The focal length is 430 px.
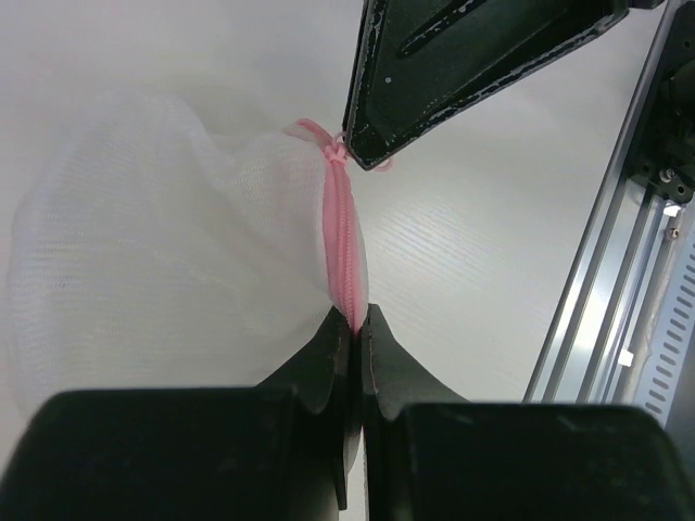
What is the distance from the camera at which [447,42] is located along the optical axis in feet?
0.38

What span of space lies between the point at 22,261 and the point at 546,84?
16.50 inches

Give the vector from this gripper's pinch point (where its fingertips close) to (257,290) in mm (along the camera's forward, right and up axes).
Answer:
(145, -67, -1)

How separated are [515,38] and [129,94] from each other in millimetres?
260

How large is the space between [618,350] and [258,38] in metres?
0.38

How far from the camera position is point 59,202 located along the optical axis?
26.6 cm

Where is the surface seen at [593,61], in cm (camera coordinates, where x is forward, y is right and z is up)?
(38.4, 22.0, 18.3)

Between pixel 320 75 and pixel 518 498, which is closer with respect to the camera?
pixel 518 498

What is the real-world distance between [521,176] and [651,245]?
140mm

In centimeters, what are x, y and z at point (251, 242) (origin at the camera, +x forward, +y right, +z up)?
(29.6, -7.1, 1.3)

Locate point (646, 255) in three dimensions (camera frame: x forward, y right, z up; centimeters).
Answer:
(37.3, 26.1, 0.5)

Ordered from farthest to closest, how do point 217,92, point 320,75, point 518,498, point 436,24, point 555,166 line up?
point 555,166 > point 320,75 > point 217,92 > point 436,24 > point 518,498

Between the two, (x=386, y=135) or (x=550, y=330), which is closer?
(x=386, y=135)

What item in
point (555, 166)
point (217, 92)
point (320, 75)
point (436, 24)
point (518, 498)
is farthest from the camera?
point (555, 166)

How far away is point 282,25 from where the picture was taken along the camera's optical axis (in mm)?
315

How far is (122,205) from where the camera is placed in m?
0.28

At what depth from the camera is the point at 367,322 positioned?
0.396 feet

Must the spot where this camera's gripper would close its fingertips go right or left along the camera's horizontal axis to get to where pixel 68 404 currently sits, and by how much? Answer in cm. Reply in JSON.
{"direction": "left", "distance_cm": 2.4}

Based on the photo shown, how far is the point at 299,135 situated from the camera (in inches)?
11.99

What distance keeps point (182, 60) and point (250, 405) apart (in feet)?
1.05

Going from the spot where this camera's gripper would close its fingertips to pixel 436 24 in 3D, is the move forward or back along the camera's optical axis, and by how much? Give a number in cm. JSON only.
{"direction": "back", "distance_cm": 3.5}

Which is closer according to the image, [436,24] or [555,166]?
[436,24]

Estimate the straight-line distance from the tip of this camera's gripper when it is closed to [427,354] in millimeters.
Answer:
183

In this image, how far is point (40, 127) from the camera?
267 millimetres

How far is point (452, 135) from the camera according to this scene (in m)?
0.34

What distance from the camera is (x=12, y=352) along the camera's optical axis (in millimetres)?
252

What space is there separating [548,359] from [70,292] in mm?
350
